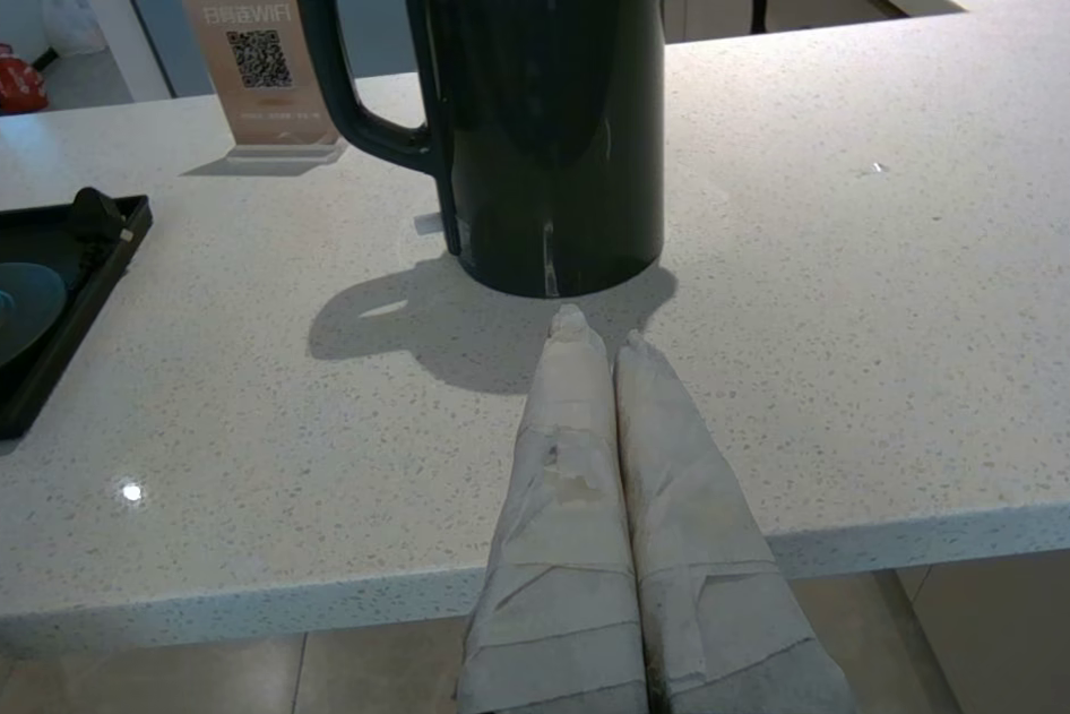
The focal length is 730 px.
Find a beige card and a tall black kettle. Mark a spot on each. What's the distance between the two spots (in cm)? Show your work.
Beige card: pixel (265, 58), depth ≈ 56.9 cm
Tall black kettle: pixel (536, 145), depth ≈ 38.1 cm
Difference in the image plane ≈ 25.8 cm
Depth difference = 56.9 - 38.1 = 18.8 cm
Straight-line distance = sqrt(difference in the image plane^2 + depth difference^2) = sqrt(25.8^2 + 18.8^2) = 31.9 cm
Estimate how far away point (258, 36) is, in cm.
55.7
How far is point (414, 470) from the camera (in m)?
0.355
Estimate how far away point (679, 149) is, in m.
0.566
